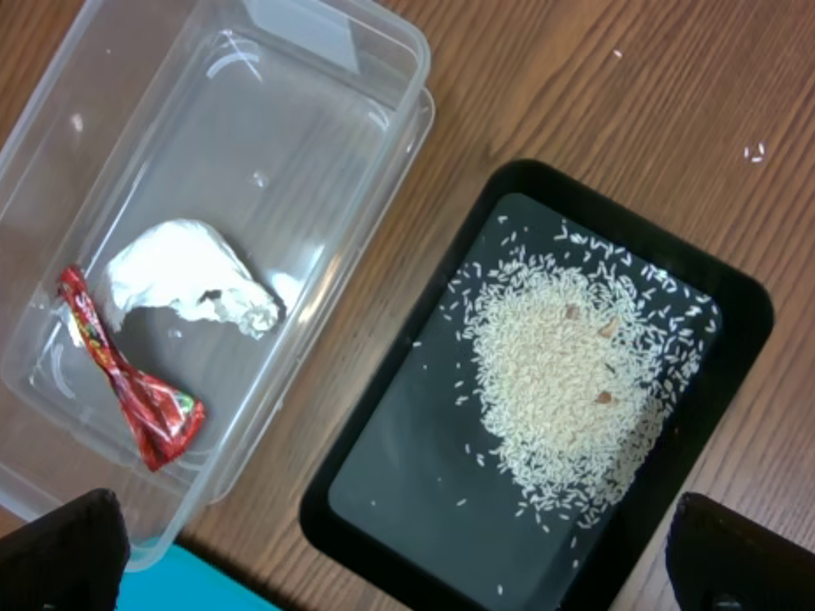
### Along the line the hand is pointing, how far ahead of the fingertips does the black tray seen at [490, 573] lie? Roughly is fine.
8 inches.

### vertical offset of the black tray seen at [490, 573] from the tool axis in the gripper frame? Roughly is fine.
Down 9 inches.

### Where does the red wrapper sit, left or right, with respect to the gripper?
Left.

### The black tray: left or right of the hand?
Right.

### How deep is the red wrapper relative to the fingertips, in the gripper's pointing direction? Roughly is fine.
10 inches.

